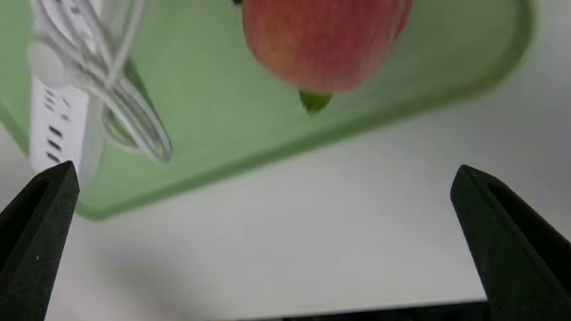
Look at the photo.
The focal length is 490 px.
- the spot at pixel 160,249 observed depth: 424 millimetres
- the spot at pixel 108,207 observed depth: 417 millimetres
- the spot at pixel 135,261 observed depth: 448 millimetres
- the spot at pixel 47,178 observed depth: 103 millimetres
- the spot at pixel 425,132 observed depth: 283 millimetres
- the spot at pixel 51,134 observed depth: 348 millimetres
